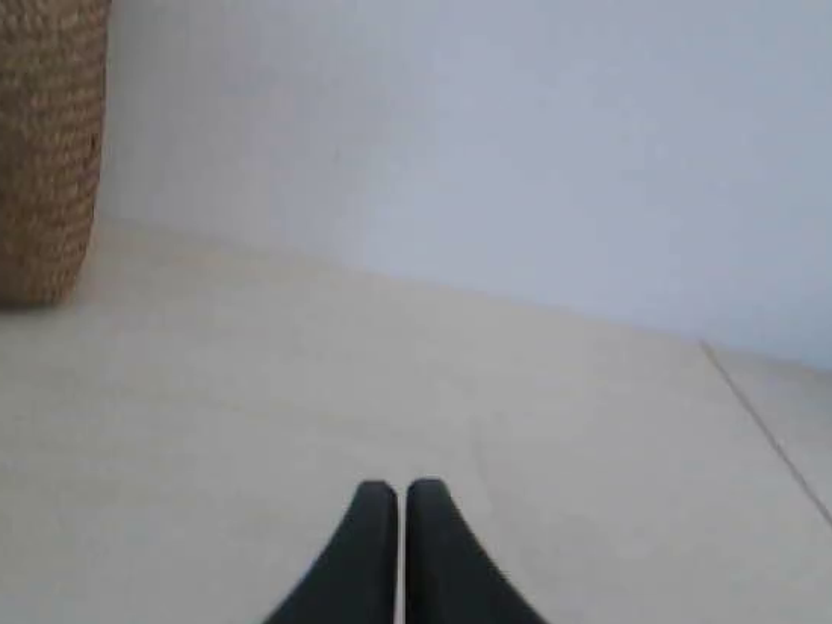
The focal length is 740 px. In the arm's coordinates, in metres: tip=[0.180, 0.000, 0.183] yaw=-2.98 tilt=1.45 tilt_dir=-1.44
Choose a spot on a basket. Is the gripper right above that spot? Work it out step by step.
Basket: pixel (8, 150)
Going straight down, the gripper lands: below the image
Error right in the image ≈ -0.226 m
Error up in the image ≈ 0.360 m
Image right, in the arm's axes = (cos(yaw), sin(yaw)) = (cos(-2.98), sin(-2.98)) = (-0.987, -0.161)
Image up, in the arm's axes = (-sin(yaw), cos(yaw)) = (0.161, -0.987)
Move = error right × image right + error up × image up = -0.226 × (-0.987, -0.161) + 0.360 × (0.161, -0.987) = (0.281, -0.319) m
Target = tip + move = (0.180, 0.000) + (0.281, -0.319) = (0.461, -0.319) m
Length of the move = √(0.281² + (-0.319)²) = 0.425 m
Lined up (within 0.02 m)? 0.425 ≥ 0.02, so no
